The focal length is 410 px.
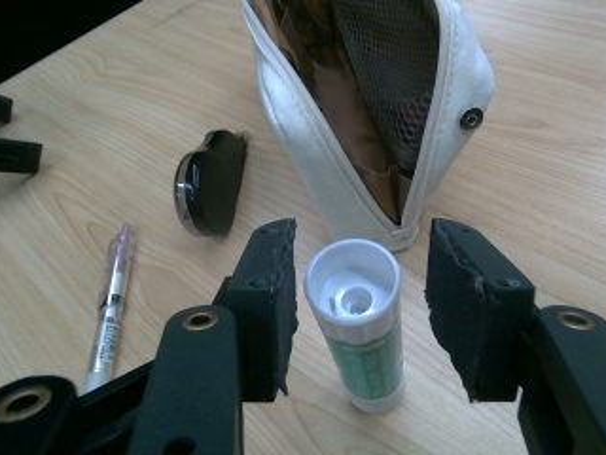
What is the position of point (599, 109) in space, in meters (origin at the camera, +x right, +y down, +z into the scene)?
(0.189, -0.075, 0.249)

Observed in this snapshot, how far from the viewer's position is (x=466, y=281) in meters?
0.076

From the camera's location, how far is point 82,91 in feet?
1.291

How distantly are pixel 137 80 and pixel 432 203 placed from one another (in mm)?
298

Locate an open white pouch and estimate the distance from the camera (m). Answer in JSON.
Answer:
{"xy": [457, 76], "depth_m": 0.152}

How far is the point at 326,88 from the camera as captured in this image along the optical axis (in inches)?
12.33

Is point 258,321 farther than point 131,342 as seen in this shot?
No

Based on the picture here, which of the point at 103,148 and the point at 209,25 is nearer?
the point at 103,148

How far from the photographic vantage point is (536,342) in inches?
2.64

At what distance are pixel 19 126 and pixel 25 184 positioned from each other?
3.52 inches

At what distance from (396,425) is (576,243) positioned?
0.418ft

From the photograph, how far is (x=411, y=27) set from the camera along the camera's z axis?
203 mm

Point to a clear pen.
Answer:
(112, 304)

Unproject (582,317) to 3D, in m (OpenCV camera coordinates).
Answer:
(0.047, 0.015, 0.067)

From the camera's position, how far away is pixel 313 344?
0.650 feet

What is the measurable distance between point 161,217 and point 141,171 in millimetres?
54

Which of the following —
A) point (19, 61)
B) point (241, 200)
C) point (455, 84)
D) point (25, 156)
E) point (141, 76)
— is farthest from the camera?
point (19, 61)

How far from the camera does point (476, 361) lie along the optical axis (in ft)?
0.242

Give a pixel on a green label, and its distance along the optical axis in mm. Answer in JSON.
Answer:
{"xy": [364, 357], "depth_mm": 115}

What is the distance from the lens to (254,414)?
18.5cm
